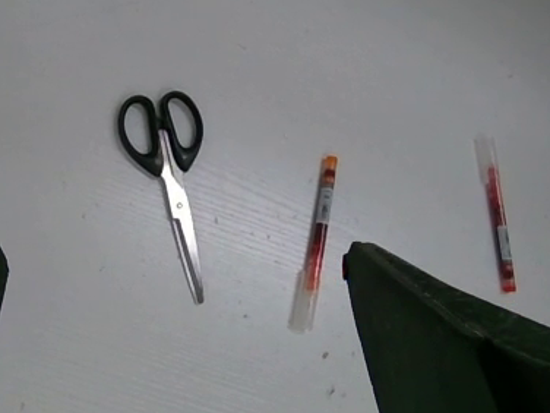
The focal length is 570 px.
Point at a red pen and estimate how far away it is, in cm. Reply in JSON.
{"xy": [487, 157], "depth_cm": 52.3}
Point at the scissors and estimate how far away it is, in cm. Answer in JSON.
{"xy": [168, 160], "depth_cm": 42.1}
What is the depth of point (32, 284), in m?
0.38
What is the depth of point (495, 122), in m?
0.54
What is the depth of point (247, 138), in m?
0.45
